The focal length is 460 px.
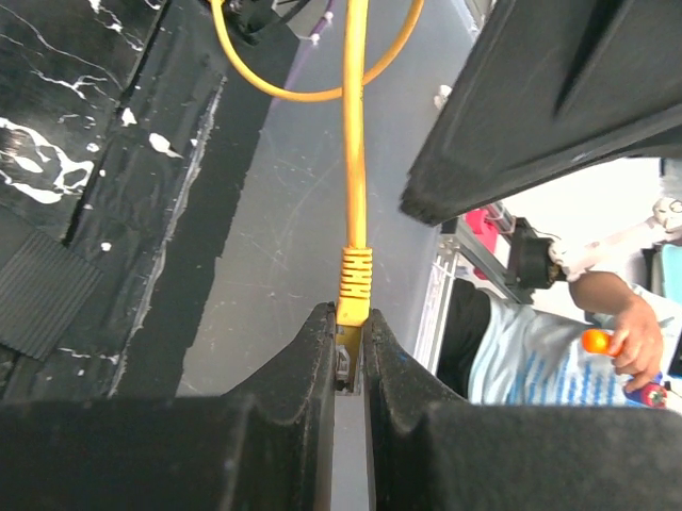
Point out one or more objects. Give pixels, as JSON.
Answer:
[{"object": "plug", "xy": [343, 359]}]

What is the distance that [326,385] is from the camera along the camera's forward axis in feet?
0.290

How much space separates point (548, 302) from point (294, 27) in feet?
2.873

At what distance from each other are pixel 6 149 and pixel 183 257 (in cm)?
13.9

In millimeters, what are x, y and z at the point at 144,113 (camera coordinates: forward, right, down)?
(356, -150, -109)

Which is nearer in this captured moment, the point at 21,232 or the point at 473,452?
the point at 473,452

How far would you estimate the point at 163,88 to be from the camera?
36.8 centimetres

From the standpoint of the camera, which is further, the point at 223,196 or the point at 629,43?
the point at 223,196

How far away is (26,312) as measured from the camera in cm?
27.7

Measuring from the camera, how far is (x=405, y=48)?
642mm

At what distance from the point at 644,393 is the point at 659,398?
0.047 meters

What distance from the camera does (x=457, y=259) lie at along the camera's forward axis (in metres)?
0.799

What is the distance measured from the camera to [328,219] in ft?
1.729

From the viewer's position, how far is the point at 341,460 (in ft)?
1.857

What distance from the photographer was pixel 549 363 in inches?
37.70

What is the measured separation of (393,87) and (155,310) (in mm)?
433

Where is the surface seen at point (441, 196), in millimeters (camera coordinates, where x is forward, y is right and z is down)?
(105, 23, -14)

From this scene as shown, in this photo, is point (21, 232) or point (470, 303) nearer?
point (21, 232)
